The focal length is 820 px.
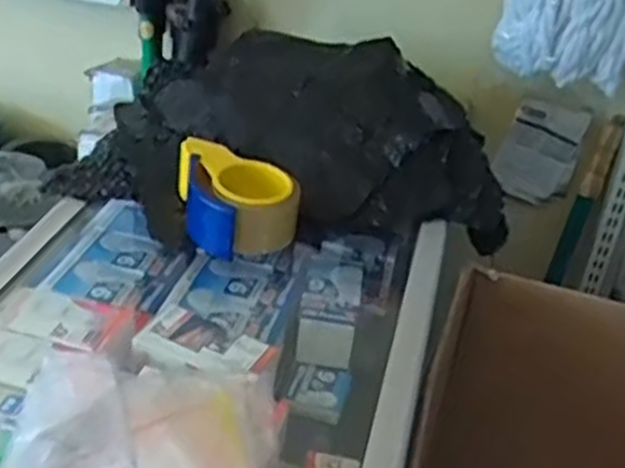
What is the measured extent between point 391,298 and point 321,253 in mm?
118

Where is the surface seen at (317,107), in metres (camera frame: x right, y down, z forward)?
(0.006, -0.148, 0.957)

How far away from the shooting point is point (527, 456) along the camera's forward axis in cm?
107.3

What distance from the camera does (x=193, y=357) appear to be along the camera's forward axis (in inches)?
27.07

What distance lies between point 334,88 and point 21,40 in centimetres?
74.5

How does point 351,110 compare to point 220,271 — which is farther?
point 351,110

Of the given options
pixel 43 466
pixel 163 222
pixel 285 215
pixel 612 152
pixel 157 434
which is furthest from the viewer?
pixel 612 152

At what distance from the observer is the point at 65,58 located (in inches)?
58.28

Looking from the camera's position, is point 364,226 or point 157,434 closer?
point 157,434

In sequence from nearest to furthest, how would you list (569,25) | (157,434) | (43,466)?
(43,466), (157,434), (569,25)

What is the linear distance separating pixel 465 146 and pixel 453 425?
1.219ft

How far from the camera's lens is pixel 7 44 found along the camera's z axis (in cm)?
149.9

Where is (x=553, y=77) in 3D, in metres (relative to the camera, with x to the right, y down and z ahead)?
(0.346, -0.225, 1.170)

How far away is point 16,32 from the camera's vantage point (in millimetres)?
1471

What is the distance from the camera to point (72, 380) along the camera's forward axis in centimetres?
56.0

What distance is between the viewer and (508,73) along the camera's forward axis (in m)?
1.194

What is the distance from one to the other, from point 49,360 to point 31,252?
20.4cm

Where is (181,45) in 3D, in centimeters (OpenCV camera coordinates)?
(-20.0, -28.8, 125.6)

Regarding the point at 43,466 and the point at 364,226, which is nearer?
the point at 43,466

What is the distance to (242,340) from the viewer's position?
2.315 feet

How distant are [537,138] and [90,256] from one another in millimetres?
756

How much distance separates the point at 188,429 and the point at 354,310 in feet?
1.124

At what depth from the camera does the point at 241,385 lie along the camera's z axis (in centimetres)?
59.4
